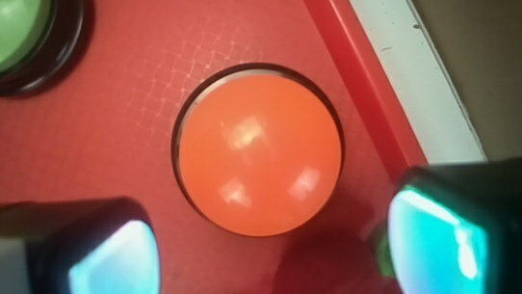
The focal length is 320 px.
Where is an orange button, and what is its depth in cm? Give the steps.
Pixel: (258, 154)
Opposite edges: (172, 150), (344, 150)
Apparent span = 344 - 172 = 172 px
Actual span ~ 7.6 cm
Distance from the camera = focal length * actual span / apparent span = 320 * 7.6 / 172 = 14.1 cm
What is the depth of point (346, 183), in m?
0.175
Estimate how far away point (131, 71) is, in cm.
16.9
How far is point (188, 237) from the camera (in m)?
0.166
